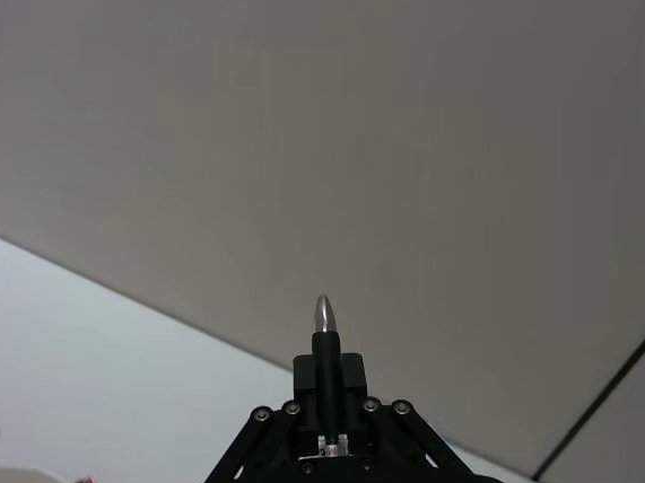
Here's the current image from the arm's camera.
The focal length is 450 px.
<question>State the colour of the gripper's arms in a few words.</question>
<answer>They are black.</answer>
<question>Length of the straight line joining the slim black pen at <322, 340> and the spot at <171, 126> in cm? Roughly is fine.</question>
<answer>19 cm</answer>
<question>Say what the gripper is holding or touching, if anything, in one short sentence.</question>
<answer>The gripper is holding a slim, pen-like object with a pointed tip.</answer>
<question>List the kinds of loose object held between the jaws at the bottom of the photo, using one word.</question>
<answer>pen</answer>
